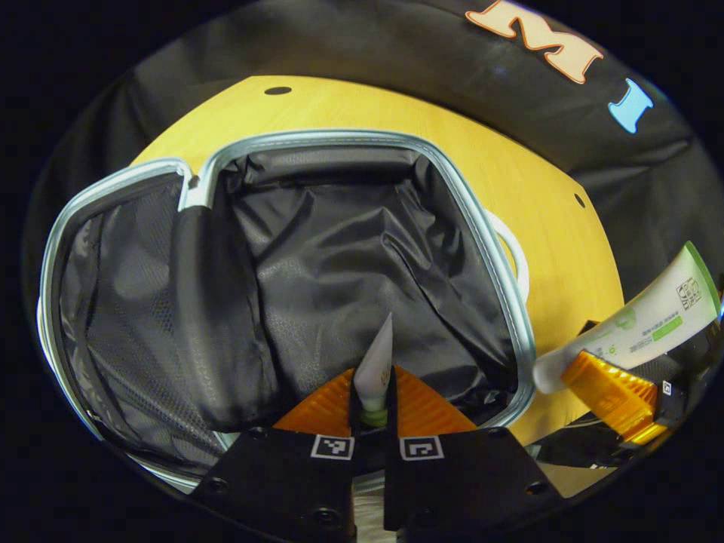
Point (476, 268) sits 192 millimeters from the camera.
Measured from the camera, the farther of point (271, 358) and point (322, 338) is point (322, 338).
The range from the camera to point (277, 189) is 219 millimeters.
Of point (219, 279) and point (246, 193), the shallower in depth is point (219, 279).
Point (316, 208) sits 222 millimeters from the camera.
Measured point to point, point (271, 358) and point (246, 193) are 173 millimeters apart.
